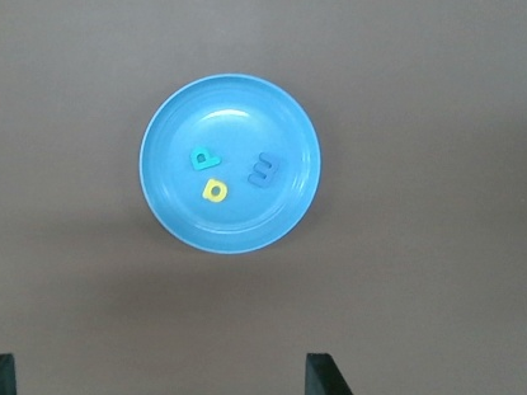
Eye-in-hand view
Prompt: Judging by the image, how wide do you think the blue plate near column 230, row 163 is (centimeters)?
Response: 19.5

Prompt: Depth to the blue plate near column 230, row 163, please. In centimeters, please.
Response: 55.4

